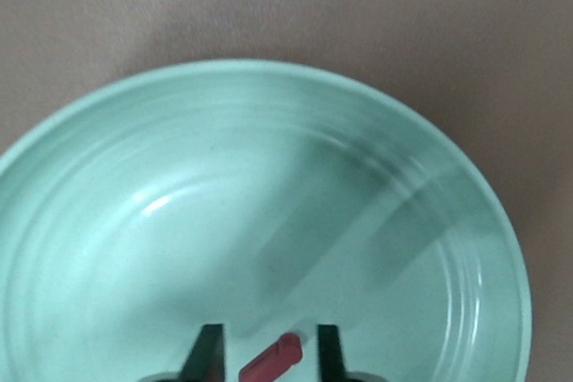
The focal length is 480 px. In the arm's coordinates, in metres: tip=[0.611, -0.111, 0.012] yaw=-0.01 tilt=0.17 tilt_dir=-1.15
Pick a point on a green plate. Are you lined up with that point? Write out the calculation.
Green plate: pixel (268, 200)
Spot straight below the gripper: (268, 339)
Gap right in the image ≈ 0.001 m
Gap up in the image ≈ 0.052 m
Image right, in the arm's axes = (cos(yaw), sin(yaw)) = (cos(-0.01), sin(-0.01)) = (1.000, -0.010)
Image up, in the arm's axes = (-sin(yaw), cos(yaw)) = (0.010, 1.000)
Move = gap right × image right + gap up × image up = 0.001 × (1.000, -0.010) + 0.052 × (0.010, 1.000) = (0.002, 0.052) m
New position = tip + move = (0.611, -0.111) + (0.002, 0.052) = (0.613, -0.059) m
Distance to move = √(0.002² + 0.052²) = 0.052 m
Lined up (within 0.02 m)? 0.052 ≥ 0.02, so no
